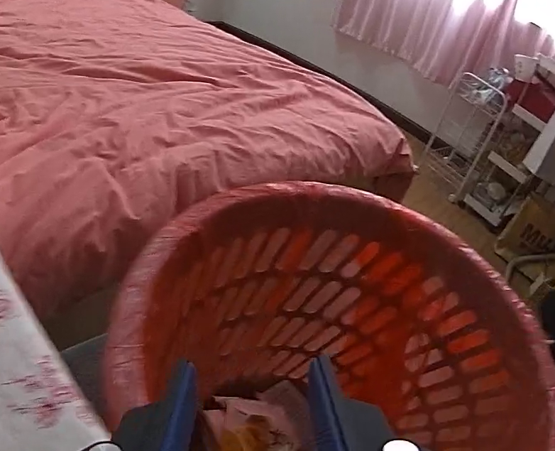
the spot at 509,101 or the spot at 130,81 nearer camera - The spot at 130,81.
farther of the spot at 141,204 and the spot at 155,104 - The spot at 155,104.
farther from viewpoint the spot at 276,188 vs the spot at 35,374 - The spot at 276,188.
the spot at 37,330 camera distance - 16.7 cm.
